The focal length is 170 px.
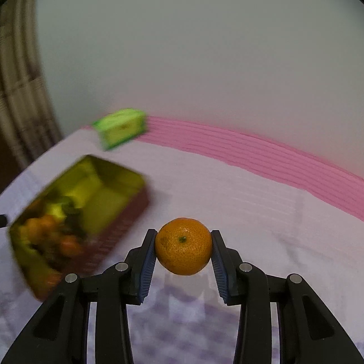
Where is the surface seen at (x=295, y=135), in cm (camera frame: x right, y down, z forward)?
(27.9, -11.6, 34.8)

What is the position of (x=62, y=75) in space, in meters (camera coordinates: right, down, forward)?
(-0.649, -0.592, 0.638)

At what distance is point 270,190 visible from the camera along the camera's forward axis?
277mm

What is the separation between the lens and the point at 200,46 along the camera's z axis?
12.91 inches

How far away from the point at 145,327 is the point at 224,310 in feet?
0.300

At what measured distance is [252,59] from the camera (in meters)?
0.294

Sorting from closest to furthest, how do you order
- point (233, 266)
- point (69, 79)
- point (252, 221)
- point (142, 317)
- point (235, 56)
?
1. point (233, 266)
2. point (142, 317)
3. point (252, 221)
4. point (235, 56)
5. point (69, 79)

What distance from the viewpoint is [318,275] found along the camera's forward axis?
0.503 feet

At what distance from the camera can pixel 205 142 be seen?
40.2cm

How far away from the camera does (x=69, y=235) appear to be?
0.691ft

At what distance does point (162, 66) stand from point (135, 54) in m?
0.113

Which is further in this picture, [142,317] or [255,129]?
[255,129]

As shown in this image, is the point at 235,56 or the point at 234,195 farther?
the point at 235,56

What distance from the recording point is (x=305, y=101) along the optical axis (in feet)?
0.941

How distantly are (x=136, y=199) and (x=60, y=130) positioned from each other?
1.215 m

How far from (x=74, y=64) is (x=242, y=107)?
2.510 feet

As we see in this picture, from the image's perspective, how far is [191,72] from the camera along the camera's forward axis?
1.287ft
